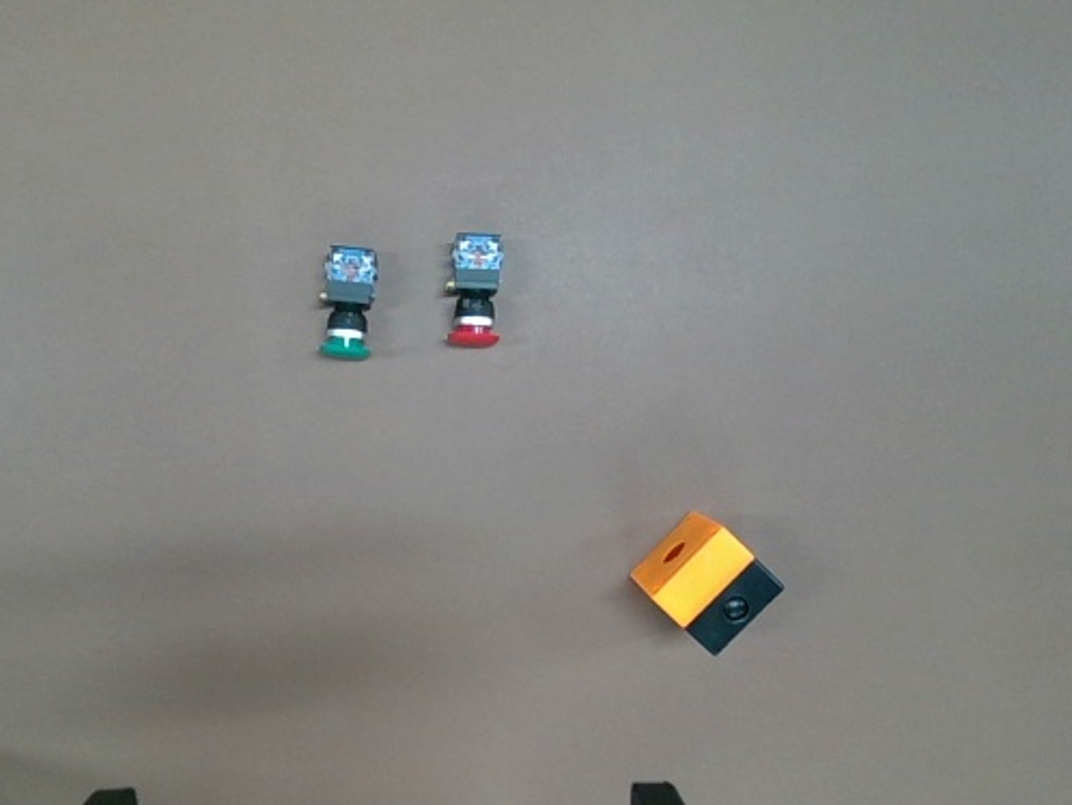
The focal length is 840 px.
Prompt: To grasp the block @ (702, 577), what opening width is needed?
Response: 9.0 cm

